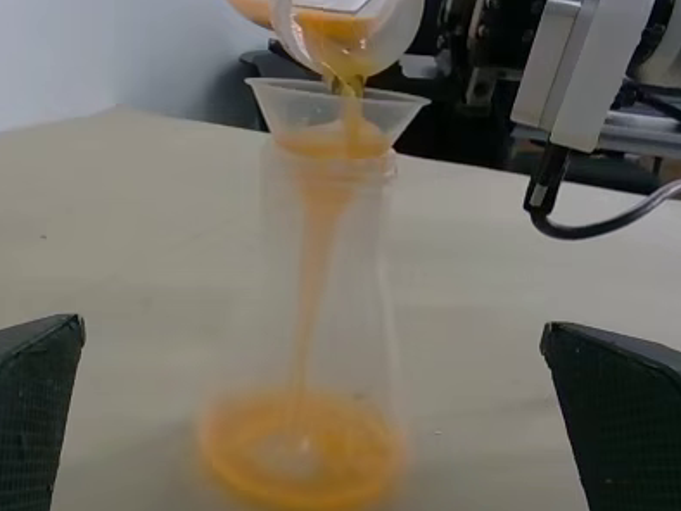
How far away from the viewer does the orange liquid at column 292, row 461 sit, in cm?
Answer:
About 29.3 cm
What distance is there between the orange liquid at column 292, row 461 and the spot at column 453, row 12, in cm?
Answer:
About 19.4 cm
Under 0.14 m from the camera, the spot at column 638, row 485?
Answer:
Yes
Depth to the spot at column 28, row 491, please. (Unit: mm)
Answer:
About 74 mm
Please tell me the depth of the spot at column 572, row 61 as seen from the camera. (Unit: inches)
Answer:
About 9.2 in
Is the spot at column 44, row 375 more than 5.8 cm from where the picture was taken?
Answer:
Yes
